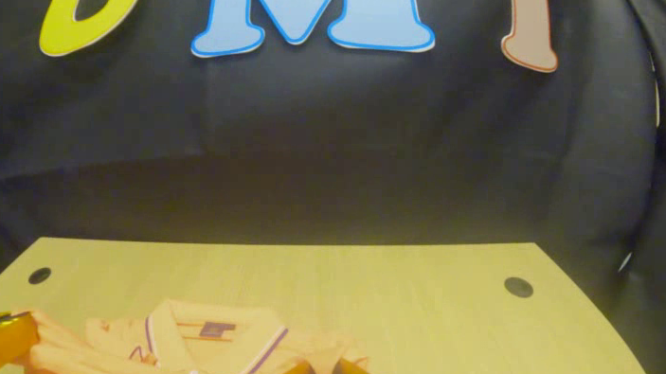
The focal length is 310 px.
I need to know if the spot at pixel 350,166 is closer than 0.2 meters to the camera.
=> No
If I drew a straight line from the spot at pixel 563,344 to the spot at pixel 345,264, how long would it be? Reply in plain English.
=> Straight line: 0.348 meters.
Camera distance of the spot at pixel 563,344? Reply in plain English.
=> Its depth is about 0.256 meters.
Let me know the depth of the spot at pixel 262,237. Reply in plain English.
=> Somewhere near 0.479 meters.
What is the depth value of the spot at pixel 123,84? Reply in plain English.
=> 0.390 meters.
From where this photo was taken, how far away is the spot at pixel 520,170? Reply in plain English.
=> About 0.468 meters.
Estimate the camera's range to the spot at pixel 345,264. Reply in plain English.
=> The camera is 0.432 meters from the spot at pixel 345,264.
